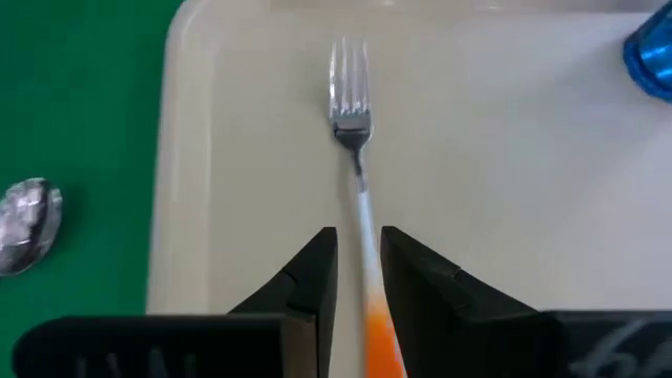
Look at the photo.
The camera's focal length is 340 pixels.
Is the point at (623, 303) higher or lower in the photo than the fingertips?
lower
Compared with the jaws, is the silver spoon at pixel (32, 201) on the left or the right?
left
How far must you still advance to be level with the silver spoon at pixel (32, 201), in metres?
approx. 0.057 m
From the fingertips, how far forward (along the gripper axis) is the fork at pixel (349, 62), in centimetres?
approx. 14.2 cm
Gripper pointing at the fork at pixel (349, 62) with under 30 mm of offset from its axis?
no
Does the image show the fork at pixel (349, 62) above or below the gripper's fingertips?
above
